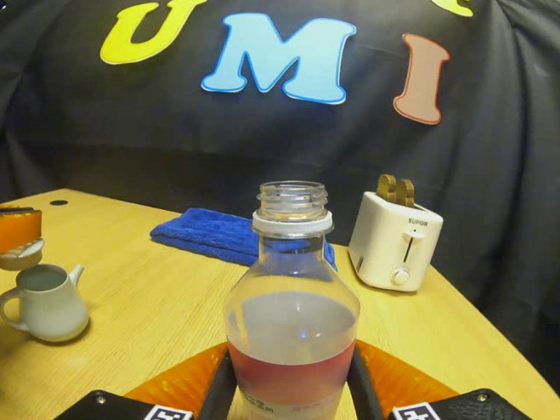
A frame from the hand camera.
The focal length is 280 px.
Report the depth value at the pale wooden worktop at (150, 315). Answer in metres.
0.257
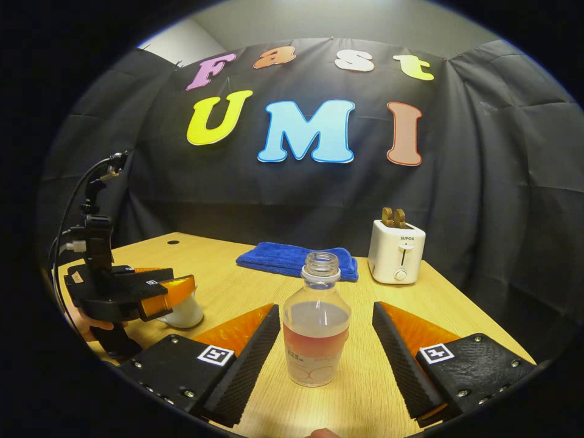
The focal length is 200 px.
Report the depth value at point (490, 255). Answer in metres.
0.387
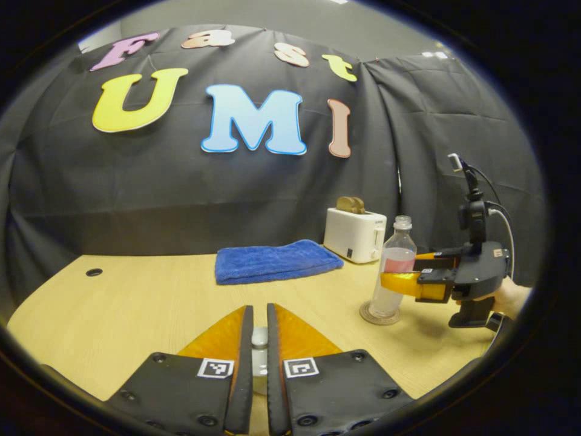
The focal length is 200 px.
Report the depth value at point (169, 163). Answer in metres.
0.519
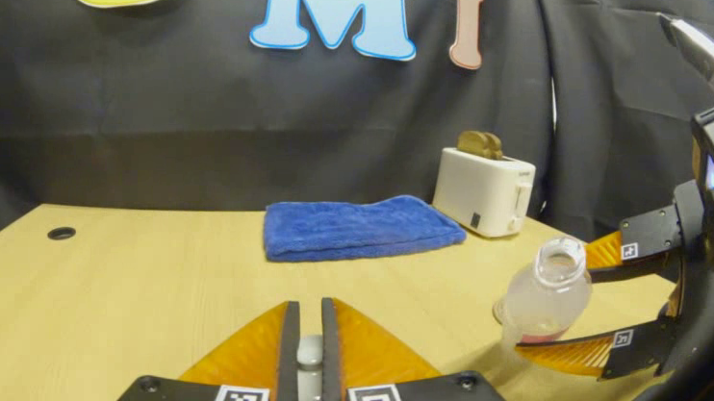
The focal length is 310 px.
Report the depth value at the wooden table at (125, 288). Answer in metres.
0.306
